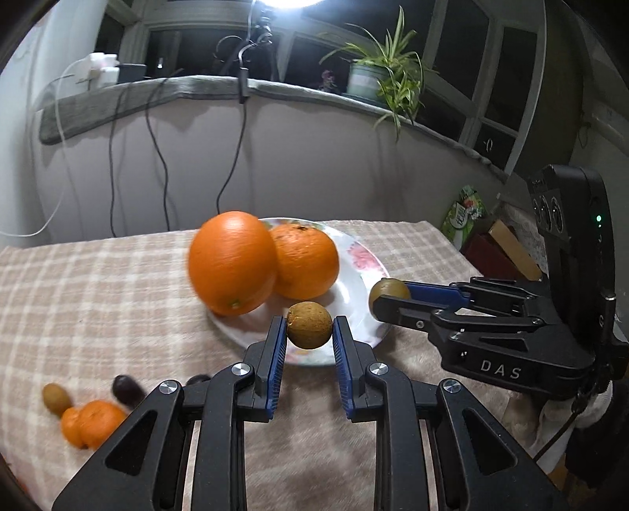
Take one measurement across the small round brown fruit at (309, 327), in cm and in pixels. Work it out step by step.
Actual span ≈ 2.5 cm
Edge pixels: (309, 301), (309, 349)
Apparent span = 349 - 301 = 48 px
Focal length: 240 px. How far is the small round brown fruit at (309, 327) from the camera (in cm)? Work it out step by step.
Distance = focal length × actual span / apparent span = 240 × 2.5 / 48 = 12.5 cm
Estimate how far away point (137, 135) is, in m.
0.30
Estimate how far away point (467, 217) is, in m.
0.69
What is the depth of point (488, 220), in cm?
67.5
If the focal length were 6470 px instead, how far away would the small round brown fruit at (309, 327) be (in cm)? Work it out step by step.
Distance = focal length × actual span / apparent span = 6470 × 2.5 / 48 = 337.0 cm
